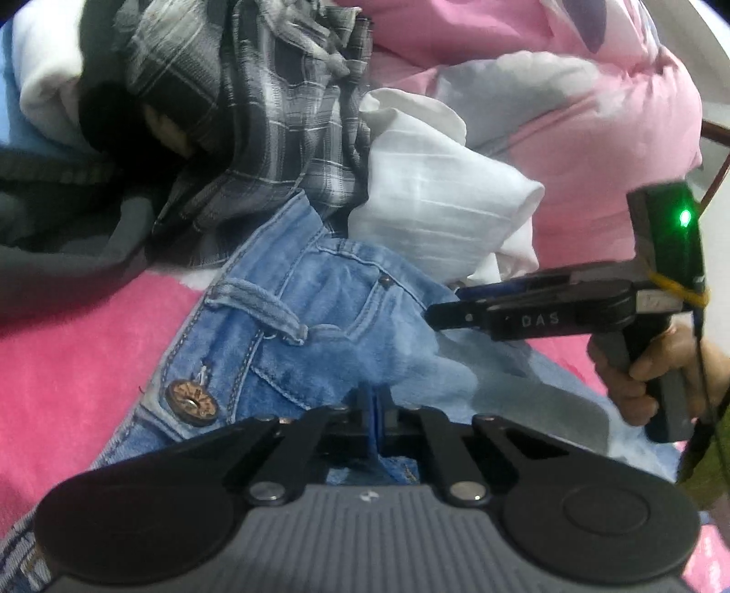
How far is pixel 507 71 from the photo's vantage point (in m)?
0.25

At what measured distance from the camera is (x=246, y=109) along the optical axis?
0.419 ft

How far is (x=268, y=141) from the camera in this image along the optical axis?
0.460ft

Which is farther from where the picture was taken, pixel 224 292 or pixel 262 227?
pixel 262 227

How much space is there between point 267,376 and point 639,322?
7.53 inches

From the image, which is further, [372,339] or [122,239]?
[372,339]

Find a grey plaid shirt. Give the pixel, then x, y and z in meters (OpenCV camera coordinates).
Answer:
[255,114], at (-0.051, -0.090, 0.130)

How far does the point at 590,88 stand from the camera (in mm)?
241

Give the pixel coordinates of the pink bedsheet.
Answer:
(68, 374)

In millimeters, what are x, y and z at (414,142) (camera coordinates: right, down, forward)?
(36, -136, 246)

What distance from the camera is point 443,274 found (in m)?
0.26

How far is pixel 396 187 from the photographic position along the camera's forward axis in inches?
9.45

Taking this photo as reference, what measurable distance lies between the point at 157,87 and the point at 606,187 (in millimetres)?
415

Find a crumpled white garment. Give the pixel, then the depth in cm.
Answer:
[433, 201], 23.9 cm

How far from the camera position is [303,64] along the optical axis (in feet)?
0.54

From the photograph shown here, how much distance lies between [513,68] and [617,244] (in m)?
0.28

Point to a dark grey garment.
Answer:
[59,237]

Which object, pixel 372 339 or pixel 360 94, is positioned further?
pixel 360 94

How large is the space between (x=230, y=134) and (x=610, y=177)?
1.236ft

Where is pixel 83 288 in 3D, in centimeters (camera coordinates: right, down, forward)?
(-11.8, -1.1, 10.5)

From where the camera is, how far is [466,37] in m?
0.25
